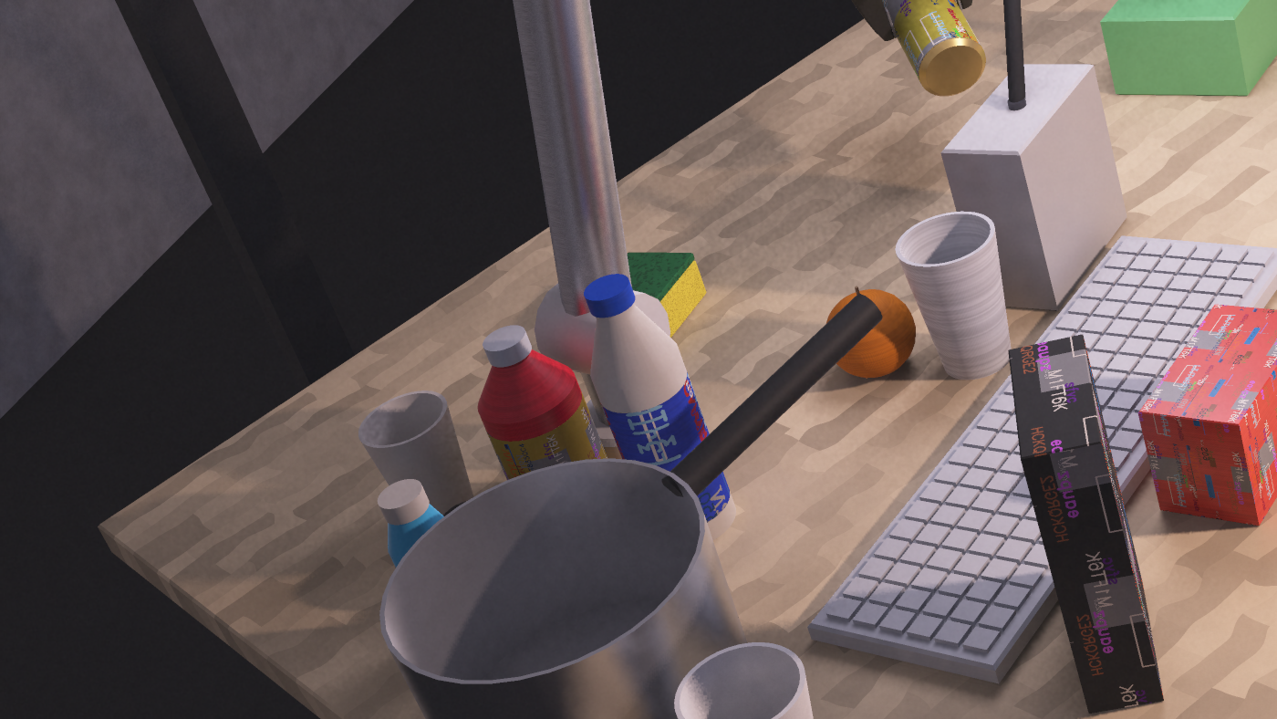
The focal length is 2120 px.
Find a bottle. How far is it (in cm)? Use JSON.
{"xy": [648, 391], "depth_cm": 133.7}
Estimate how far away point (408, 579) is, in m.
1.28
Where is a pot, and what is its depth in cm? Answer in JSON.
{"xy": [586, 575], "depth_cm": 135.9}
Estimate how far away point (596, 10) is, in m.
4.81
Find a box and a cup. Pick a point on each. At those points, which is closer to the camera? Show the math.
Box: pixel (1084, 524), depth ≈ 109.1 cm
Cup: pixel (959, 290), depth ≈ 141.4 cm
Depths: 109.1 < 141.4
Closer to the camera: box
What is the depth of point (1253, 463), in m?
1.23
